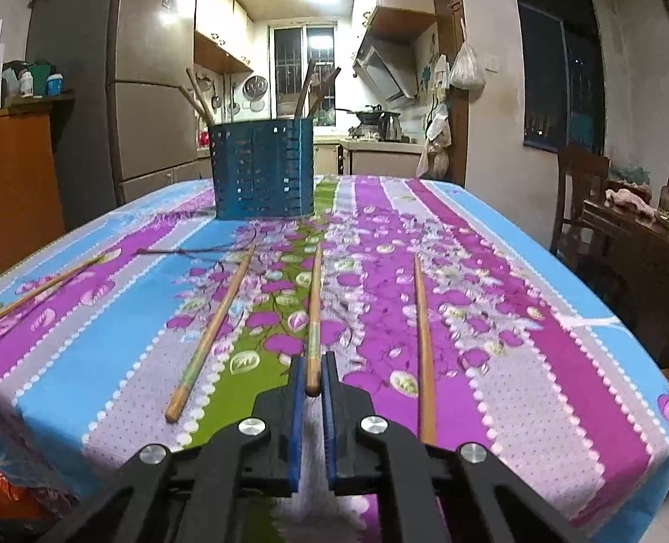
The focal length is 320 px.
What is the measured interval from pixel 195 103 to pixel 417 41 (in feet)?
7.427

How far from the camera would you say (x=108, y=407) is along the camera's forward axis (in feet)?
0.428

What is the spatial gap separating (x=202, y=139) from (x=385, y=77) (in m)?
1.588

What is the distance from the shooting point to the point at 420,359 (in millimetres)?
176

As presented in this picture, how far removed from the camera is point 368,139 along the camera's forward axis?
2.093 m

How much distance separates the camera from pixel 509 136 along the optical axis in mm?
1413

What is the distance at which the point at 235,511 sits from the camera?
48 millimetres

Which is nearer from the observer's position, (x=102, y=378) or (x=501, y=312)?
(x=102, y=378)

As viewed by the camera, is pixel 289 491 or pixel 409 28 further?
pixel 409 28

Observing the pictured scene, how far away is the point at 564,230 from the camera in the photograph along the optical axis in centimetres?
155.6

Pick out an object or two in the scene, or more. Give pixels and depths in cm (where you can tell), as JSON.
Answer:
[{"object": "kitchen window", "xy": [304, 62]}, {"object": "holder", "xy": [262, 168], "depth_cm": 40.6}]

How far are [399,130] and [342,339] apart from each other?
7.086ft

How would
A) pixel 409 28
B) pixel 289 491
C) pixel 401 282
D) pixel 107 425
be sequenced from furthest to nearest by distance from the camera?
pixel 409 28 > pixel 401 282 > pixel 107 425 > pixel 289 491

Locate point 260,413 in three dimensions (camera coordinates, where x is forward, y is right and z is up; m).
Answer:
(0.085, -0.022, -0.042)

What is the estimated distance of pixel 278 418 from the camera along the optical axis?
0.276 ft

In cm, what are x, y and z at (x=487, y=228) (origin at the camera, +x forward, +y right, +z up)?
(43.0, 22.6, 6.5)

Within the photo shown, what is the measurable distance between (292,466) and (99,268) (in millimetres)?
354

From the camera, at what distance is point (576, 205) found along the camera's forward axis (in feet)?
4.901
